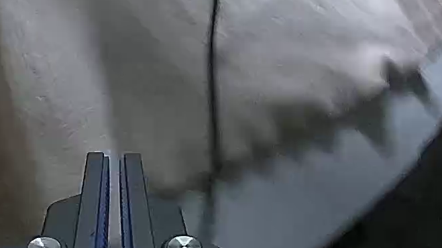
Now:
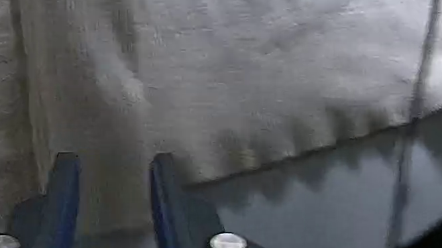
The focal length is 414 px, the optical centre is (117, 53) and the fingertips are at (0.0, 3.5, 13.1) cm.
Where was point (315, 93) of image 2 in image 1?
[258, 96]
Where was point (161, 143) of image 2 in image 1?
[129, 154]
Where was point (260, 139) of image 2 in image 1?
[214, 144]
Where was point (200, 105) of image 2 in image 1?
[159, 119]
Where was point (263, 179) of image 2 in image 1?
[219, 181]
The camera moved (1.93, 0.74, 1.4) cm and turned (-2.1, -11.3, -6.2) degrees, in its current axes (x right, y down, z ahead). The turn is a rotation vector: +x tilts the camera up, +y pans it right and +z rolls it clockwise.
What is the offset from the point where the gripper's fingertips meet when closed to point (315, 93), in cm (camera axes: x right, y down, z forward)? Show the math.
In image 1: (258, 96)
Lens distortion: too large to triangulate
Depth by eye ≈ 20.3 cm
Right of the camera ≈ 10.6 cm
Down from the camera ≈ 2.2 cm
Offset = (right, down, depth) − fingertips = (10.6, 2.2, 20.3) − (0.0, 3.5, 13.1) = (10.6, -1.3, 7.2) cm
Would closing now pinch that exact spot? no
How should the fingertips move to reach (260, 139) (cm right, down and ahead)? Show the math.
In image 1: (214, 144)
Lens distortion: too large to triangulate
Depth by eye ≈ 19.2 cm
Right of the camera ≈ 7.0 cm
Down from the camera ≈ 4.3 cm
Offset = (right, down, depth) − fingertips = (7.0, 4.3, 19.2) − (0.0, 3.5, 13.1) = (7.0, 0.8, 6.1) cm
Would closing now pinch that exact spot? no
